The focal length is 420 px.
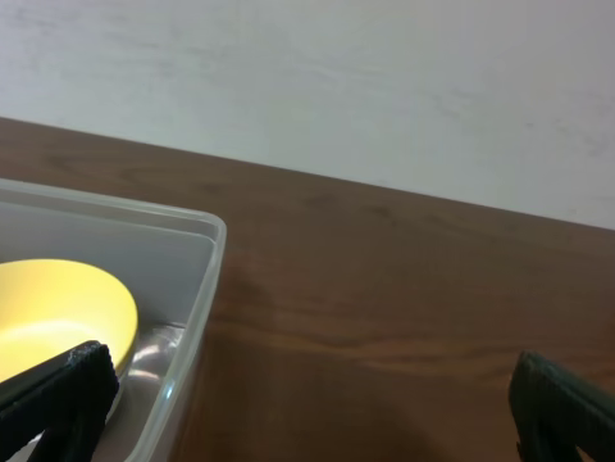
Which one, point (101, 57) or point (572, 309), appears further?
point (101, 57)

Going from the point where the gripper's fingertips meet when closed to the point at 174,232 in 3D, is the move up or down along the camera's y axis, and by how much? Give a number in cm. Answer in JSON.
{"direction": "up", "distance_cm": 3.3}

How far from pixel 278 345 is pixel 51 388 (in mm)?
262

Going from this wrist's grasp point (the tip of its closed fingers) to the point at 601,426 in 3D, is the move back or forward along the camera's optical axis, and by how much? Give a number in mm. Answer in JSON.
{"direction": "back", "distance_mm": 30}

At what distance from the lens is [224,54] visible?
1.787 ft

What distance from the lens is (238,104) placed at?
0.577 meters

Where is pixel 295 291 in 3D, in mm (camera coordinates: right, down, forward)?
(-12, 57, 391)

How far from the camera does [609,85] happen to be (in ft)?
1.788

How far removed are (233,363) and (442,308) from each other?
0.695ft

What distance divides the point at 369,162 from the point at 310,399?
0.398 m

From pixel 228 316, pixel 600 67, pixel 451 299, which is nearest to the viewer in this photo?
pixel 228 316

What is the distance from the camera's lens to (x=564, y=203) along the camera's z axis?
24.83 inches

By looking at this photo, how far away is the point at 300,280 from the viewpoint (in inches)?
15.99

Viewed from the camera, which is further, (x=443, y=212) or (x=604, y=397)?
(x=443, y=212)

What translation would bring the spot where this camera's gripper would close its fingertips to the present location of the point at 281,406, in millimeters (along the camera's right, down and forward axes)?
(-18, 85, 188)

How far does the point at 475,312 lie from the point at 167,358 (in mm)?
289

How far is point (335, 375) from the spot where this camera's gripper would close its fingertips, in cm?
23.2

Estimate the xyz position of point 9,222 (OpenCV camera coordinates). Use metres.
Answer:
(-0.198, -0.006, 0.273)

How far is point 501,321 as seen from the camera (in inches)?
15.88

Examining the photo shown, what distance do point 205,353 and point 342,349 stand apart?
0.356 feet

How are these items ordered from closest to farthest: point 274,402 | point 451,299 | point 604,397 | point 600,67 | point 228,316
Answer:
point 604,397, point 274,402, point 228,316, point 451,299, point 600,67

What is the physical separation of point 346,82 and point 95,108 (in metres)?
0.357

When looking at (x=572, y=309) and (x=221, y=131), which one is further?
(x=221, y=131)

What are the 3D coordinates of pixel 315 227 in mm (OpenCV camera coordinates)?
(10, -4, 497)

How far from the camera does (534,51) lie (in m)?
0.528

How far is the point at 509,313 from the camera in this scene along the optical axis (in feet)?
1.365

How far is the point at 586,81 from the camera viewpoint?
543 millimetres
